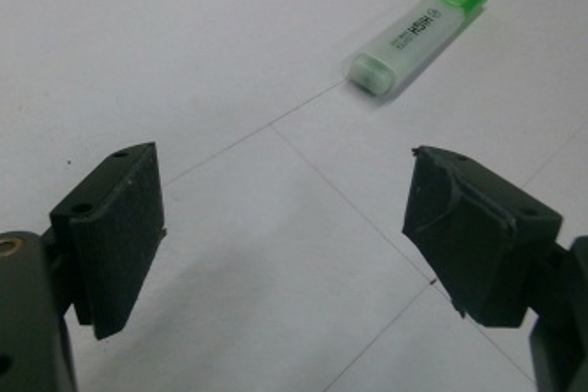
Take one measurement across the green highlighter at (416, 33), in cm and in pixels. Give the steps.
True span ≈ 2.3 cm
Endpoints: (402, 18), (433, 52)
Apparent span = √((433 - 402)² + (52 - 18)²) = 46 px
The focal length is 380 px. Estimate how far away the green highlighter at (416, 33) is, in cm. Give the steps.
Distance = focal length × true span / apparent span = 380 × 2.3 / 46 = 19.0 cm
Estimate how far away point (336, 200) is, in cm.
15.5
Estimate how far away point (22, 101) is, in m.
0.165
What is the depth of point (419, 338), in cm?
13.1
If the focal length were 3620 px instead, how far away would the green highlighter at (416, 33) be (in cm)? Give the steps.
Distance = focal length × true span / apparent span = 3620 × 2.3 / 46 = 181.0 cm
